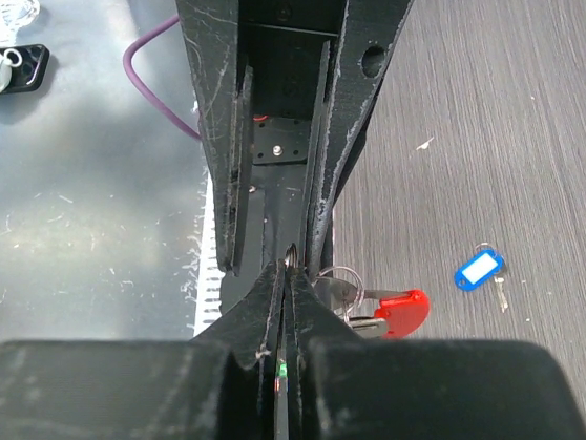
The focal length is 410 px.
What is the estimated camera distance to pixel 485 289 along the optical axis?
374 mm

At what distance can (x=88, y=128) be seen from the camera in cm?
52.7

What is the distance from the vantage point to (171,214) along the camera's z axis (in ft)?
1.503

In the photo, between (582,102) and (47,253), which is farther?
(47,253)

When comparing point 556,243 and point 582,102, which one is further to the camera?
point 582,102

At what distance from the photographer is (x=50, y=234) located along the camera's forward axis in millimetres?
477

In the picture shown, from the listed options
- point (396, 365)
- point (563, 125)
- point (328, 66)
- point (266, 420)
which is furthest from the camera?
point (563, 125)

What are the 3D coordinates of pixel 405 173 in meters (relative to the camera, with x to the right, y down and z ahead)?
(0.118, -0.048, 0.430)

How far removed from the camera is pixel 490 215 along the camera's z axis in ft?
1.308

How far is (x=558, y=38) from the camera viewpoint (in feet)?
1.505

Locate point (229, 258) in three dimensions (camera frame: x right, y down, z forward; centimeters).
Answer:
(-2.2, 1.4, 14.5)

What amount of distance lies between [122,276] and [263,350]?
41.1 centimetres

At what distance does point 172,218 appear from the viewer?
456 mm

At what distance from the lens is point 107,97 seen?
542 mm

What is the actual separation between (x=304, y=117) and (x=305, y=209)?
6.0 cm

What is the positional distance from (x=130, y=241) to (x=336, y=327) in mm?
413

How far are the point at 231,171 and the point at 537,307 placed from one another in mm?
339

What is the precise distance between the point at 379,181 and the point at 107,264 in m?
0.308

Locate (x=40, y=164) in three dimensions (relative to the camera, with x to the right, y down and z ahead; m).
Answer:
(-0.322, -0.071, 0.520)

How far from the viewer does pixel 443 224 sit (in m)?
0.404

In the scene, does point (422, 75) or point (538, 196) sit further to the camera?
point (422, 75)

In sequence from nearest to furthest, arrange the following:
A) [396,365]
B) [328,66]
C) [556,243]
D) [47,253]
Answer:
[396,365] < [328,66] < [556,243] < [47,253]

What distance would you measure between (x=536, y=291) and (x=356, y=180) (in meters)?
0.198
